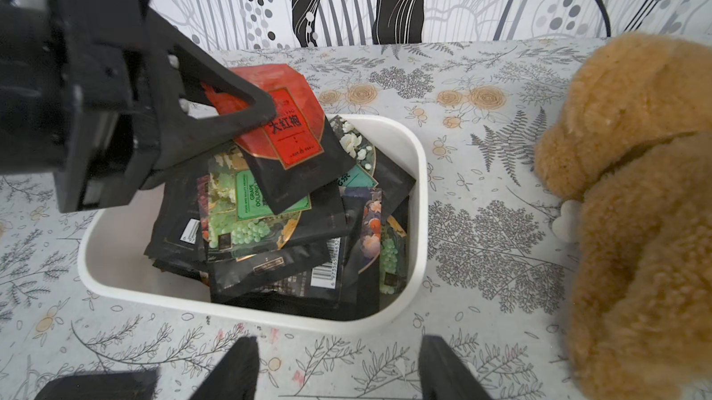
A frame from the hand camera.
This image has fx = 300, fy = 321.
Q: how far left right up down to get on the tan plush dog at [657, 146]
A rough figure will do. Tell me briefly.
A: Shift 188 millimetres to the right and 25 millimetres up.
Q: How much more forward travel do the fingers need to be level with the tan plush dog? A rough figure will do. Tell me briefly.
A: The tan plush dog is 107 millimetres ahead.
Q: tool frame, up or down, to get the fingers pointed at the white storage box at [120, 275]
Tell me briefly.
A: You'd move down.
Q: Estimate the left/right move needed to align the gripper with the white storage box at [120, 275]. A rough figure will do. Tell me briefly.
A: From here, 169 millimetres to the left.
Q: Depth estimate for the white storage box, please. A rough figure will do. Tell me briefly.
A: It's roughly 231 millimetres from the lens.
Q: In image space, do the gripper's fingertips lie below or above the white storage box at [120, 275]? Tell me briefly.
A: The gripper's fingertips appear below the white storage box at [120, 275] in the image.
